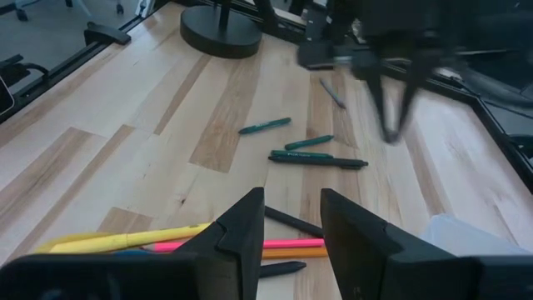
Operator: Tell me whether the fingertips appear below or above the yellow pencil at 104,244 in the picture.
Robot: Above
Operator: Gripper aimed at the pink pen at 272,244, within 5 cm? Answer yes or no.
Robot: No
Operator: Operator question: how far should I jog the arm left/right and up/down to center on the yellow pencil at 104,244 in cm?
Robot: Left by 13.9 cm, down by 8.7 cm
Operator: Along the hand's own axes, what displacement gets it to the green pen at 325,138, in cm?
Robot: Right by 7.2 cm, down by 6.3 cm, forward by 27.4 cm
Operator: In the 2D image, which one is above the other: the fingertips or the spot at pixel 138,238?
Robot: The fingertips
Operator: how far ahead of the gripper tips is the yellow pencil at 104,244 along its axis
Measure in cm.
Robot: About 7.6 cm
